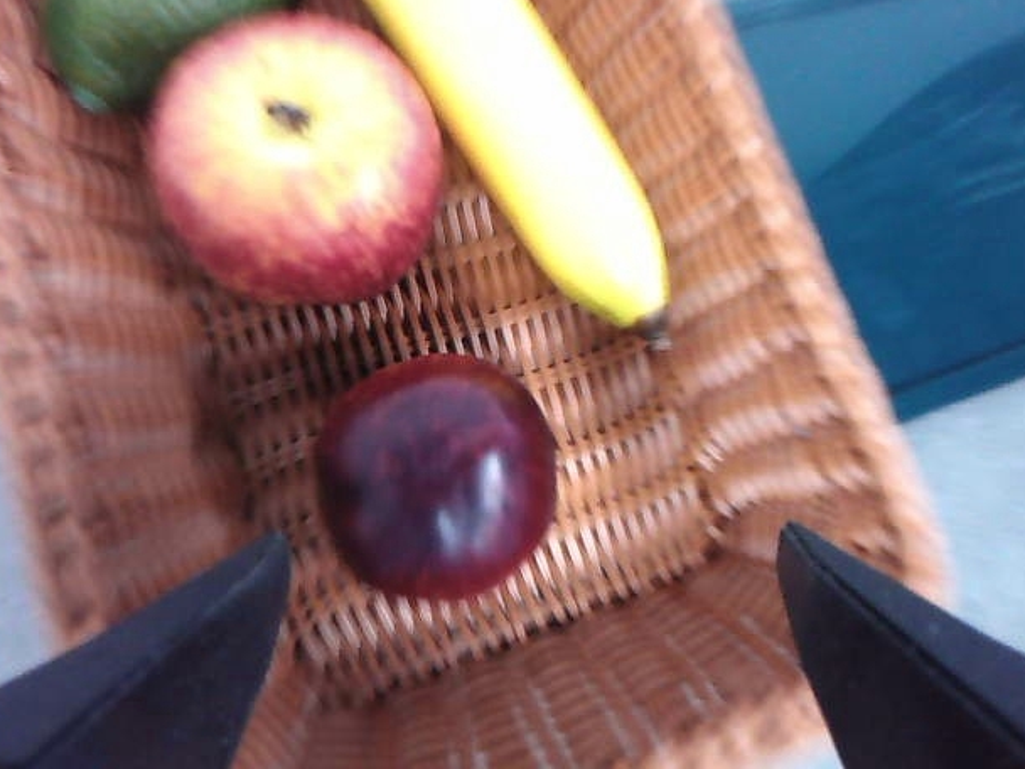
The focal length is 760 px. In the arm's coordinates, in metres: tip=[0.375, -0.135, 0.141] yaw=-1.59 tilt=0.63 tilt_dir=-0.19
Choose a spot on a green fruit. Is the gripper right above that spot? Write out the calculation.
Green fruit: pixel (145, 12)
Going straight down, the gripper lands at: (516, 554)
Gap right in the picture ≈ -0.092 m
Gap up in the picture ≈ 0.130 m
Picture right, in the arm's axes = (cos(yaw), sin(yaw)) = (cos(-1.59), sin(-1.59)) = (-0.019, -1.000)
Picture up, in the arm's axes = (-sin(yaw), cos(yaw)) = (1.000, -0.019)
Move = gap right × picture right + gap up × picture up = -0.092 × (-0.019, -1.000) + 0.130 × (1.000, -0.019) = (0.132, 0.090) m
Target = tip + move = (0.375, -0.135) + (0.132, 0.090) = (0.507, -0.045) m
Length of the move = √(0.132² + 0.090²) = 0.160 m
Lined up (within 0.02 m)? 0.160 ≥ 0.02, so no
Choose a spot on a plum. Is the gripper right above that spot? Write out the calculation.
Plum: pixel (435, 474)
Going straight down, the gripper lands at: (516, 554)
Gap right in the picture ≈ -0.018 m
Gap up in the picture ≈ 0.018 m
Picture right, in the arm's axes = (cos(yaw), sin(yaw)) = (cos(-1.59), sin(-1.59)) = (-0.019, -1.000)
Picture up, in the arm's axes = (-sin(yaw), cos(yaw)) = (1.000, -0.019)
Move = gap right × picture right + gap up × picture up = -0.018 × (-0.019, -1.000) + 0.018 × (1.000, -0.019) = (0.018, 0.018) m
Target = tip + move = (0.375, -0.135) + (0.018, 0.018) = (0.393, -0.117) m
Length of the move = √(0.018² + 0.018²) = 0.025 m
Lined up (within 0.02 m)? 0.025 ≥ 0.02, so no
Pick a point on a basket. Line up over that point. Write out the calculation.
Basket: pixel (729, 417)
Going straight down, the gripper lands at: (516, 554)
Gap right in the picture ≈ 0.065 m
Gap up in the picture ≈ 0.039 m
Picture right, in the arm's axes = (cos(yaw), sin(yaw)) = (cos(-1.59), sin(-1.59)) = (-0.019, -1.000)
Picture up, in the arm's axes = (-sin(yaw), cos(yaw)) = (1.000, -0.019)
Move = gap right × picture right + gap up × picture up = 0.065 × (-0.019, -1.000) + 0.039 × (1.000, -0.019) = (0.038, -0.066) m
Target = tip + move = (0.375, -0.135) + (0.038, -0.066) = (0.413, -0.201) m
Length of the move = √(0.038² + (-0.066)²) = 0.076 m
Lined up to begin with (within 0.02 m)? 0.076 ≥ 0.02, so no
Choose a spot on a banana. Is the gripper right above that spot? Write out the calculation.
Banana: pixel (516, 137)
Going straight down, the gripper lands at: (516, 554)
Gap right in the picture ≈ 0.001 m
Gap up in the picture ≈ 0.110 m
Picture right, in the arm's axes = (cos(yaw), sin(yaw)) = (cos(-1.59), sin(-1.59)) = (-0.019, -1.000)
Picture up, in the arm's axes = (-sin(yaw), cos(yaw)) = (1.000, -0.019)
Move = gap right × picture right + gap up × picture up = 0.001 × (-0.019, -1.000) + 0.110 × (1.000, -0.019) = (0.110, -0.003) m
Target = tip + move = (0.375, -0.135) + (0.110, -0.003) = (0.485, -0.138) m
Length of the move = √(0.110² + (-0.003)²) = 0.110 m
Lined up (within 0.02 m)? 0.110 ≥ 0.02, so no
